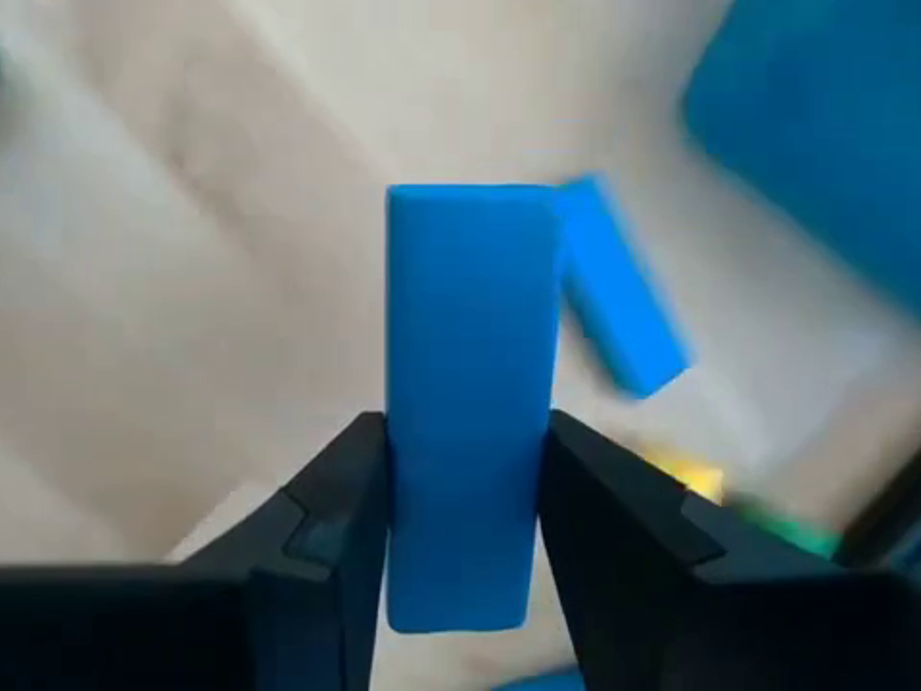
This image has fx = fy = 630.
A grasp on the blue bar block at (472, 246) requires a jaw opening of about 0.9 inches.
